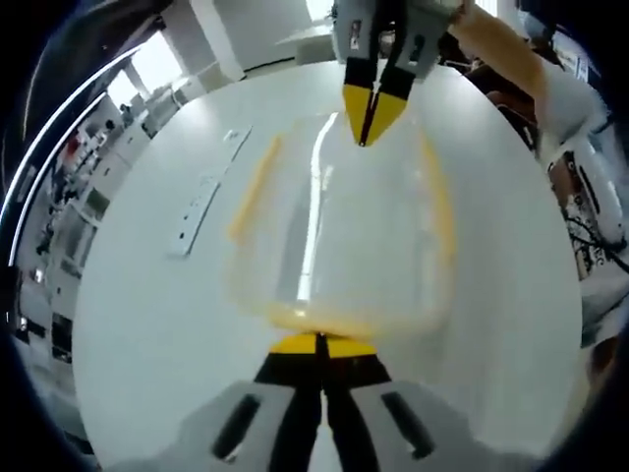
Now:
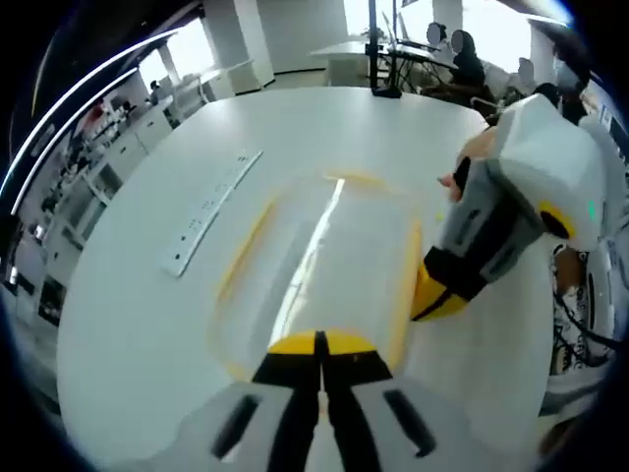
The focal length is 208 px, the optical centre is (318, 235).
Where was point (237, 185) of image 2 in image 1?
[233, 157]
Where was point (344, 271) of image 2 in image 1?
[359, 205]
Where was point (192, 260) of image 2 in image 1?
[198, 234]
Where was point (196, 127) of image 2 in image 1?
[179, 125]
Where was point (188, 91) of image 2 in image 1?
[162, 101]
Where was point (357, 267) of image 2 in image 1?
[371, 200]
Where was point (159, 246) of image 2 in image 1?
[162, 233]
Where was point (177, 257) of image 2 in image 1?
[181, 236]
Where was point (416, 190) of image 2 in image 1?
[409, 131]
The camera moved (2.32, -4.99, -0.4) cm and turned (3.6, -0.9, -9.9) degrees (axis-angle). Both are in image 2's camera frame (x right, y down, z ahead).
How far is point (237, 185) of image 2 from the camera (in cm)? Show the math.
Match in image 1: (233, 157)
Lens distortion: too large to triangulate
Depth by eye: about 33.3 cm
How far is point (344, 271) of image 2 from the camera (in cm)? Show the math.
Match in image 1: (359, 205)
Lens distortion: small
Without the rotation = (359, 205) rotated by (-3.6, 0.9, 9.9) degrees = (366, 226)
Shift in y = 226 - 271 = -45 px
Pixels from centre = 226 - 235 = -9 px
Depth = (focal length * move down - pixels from centre * move ahead) / shift = (208 * (-4.99) - (-9) * (-0.4)) / (-45) = (-1037.92 - 3.6) / (-45) = -1041.52 / (-45) = 23.1 cm
